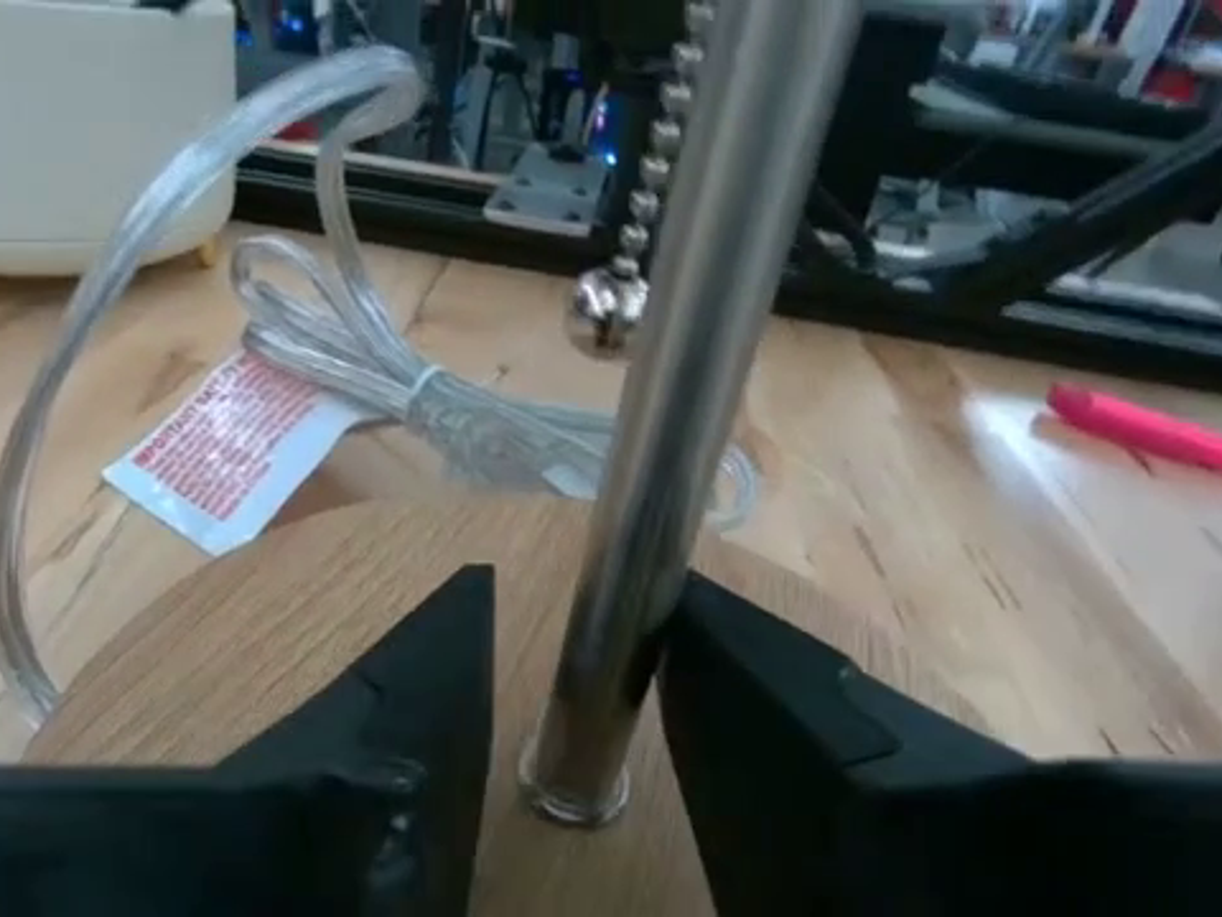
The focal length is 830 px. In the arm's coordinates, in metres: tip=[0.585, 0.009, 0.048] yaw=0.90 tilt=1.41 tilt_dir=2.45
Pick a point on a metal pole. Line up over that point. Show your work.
Metal pole: at (777, 39)
Where the gripper would land: (554, 723)
Error right in the image ≈ 0.004 m
Error up in the image ≈ -0.013 m (measured parallel to the ground, though from here the point appears above the landing spot)
Image right, in the arm's axes = (cos(yaw), sin(yaw)) = (cos(0.90), sin(0.90)) = (0.622, 0.783)
Image up, in the arm's axes = (-sin(yaw), cos(yaw)) = (-0.783, 0.622)
Move = error right × image right + error up × image up = 0.004 × (0.622, 0.783) + (-0.013) × (-0.783, 0.622) = (0.013, -0.005) m
New position = tip + move = (0.585, 0.009) + (0.013, -0.005) = (0.598, 0.004) m
Distance to move = √(0.013² + (-0.005)²) = 0.014 m
Lined up to begin with (within 0.02 m)? 0.014 < 0.02, so yes
